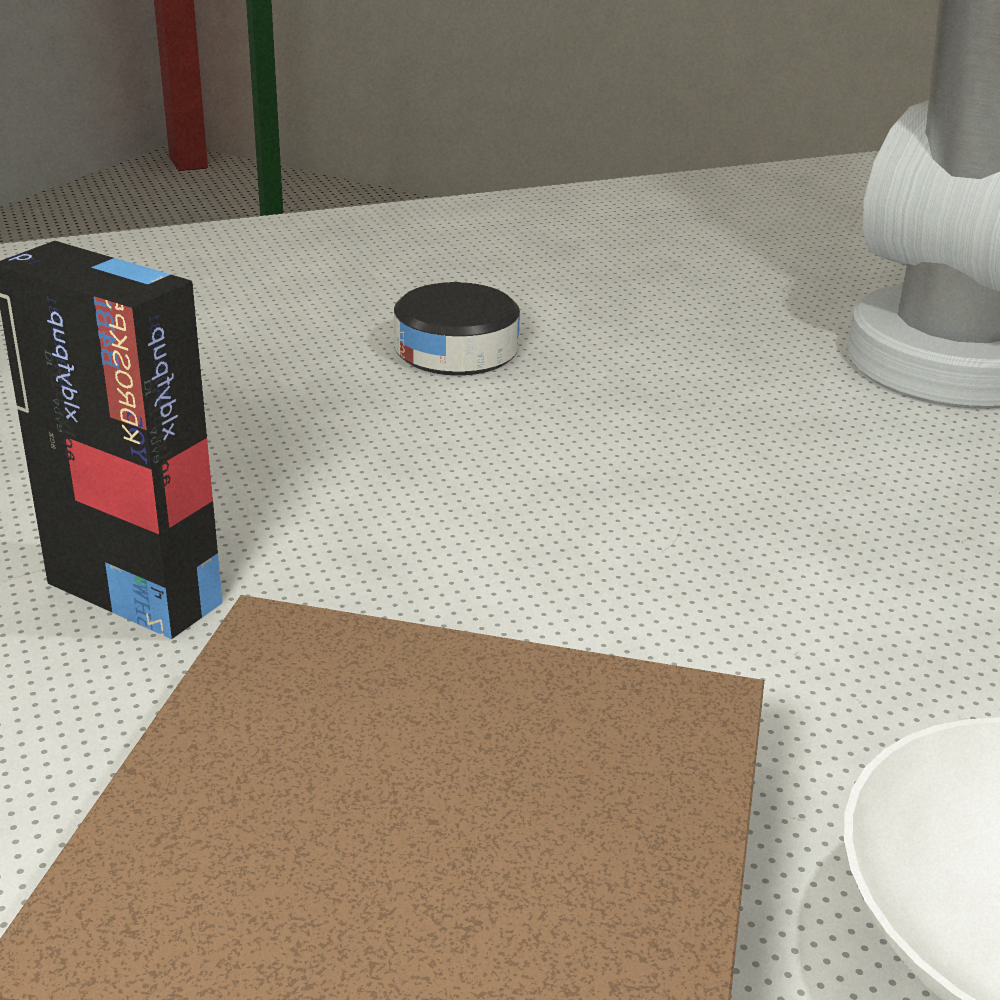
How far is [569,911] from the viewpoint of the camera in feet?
1.477

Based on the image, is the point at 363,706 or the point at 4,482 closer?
the point at 363,706

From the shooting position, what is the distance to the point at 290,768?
0.505m

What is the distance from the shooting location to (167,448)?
603 mm

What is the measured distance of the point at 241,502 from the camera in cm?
75.6

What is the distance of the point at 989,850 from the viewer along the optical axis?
0.535m

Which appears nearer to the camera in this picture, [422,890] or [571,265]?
[422,890]

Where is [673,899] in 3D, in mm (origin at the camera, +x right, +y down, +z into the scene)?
(58, 134, 456)

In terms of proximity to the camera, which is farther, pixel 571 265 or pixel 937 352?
pixel 571 265

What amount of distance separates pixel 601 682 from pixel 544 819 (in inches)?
3.26

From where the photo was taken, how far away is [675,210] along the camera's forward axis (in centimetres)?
120.0

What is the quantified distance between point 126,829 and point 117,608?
0.656ft

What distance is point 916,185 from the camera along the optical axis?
0.852 m

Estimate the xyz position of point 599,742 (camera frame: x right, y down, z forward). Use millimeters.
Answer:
(38, 93, 523)

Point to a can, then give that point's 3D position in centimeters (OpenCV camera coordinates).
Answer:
(456, 328), at (-2.8, -11.1, 88.3)

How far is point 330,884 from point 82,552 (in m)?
0.264

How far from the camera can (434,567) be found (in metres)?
0.705

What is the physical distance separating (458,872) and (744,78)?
2.933 meters
